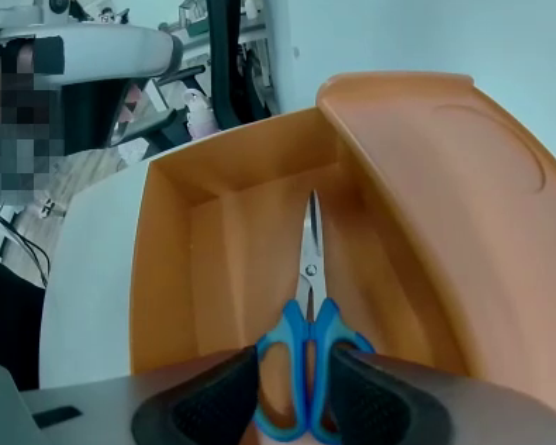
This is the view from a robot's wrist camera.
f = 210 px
Can you tell how far the orange box @ [196, 261] is from the camera in cm? If something is missing from the image, reply "absent". Approx. 16.9 cm.
